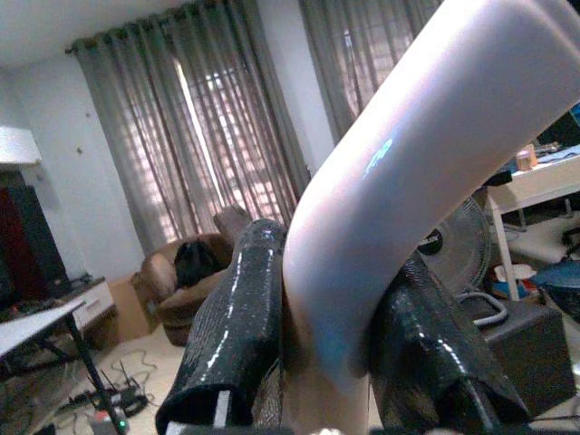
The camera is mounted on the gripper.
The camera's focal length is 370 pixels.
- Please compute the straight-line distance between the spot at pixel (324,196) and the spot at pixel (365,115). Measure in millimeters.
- 16 mm
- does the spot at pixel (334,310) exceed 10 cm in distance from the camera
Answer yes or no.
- No
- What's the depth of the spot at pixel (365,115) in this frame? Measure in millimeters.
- 65 mm
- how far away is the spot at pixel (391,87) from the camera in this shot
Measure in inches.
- 2.5 in
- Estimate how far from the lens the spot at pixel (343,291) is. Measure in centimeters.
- 6.4 cm
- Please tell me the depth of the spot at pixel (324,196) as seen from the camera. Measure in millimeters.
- 64 mm
